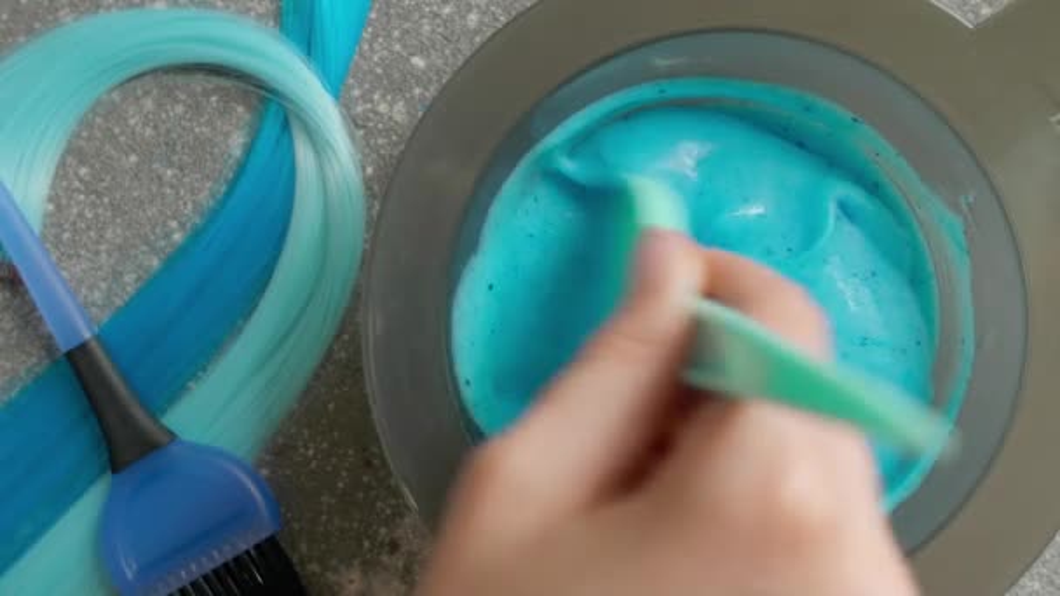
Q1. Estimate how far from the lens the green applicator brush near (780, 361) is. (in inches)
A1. 14.0 inches

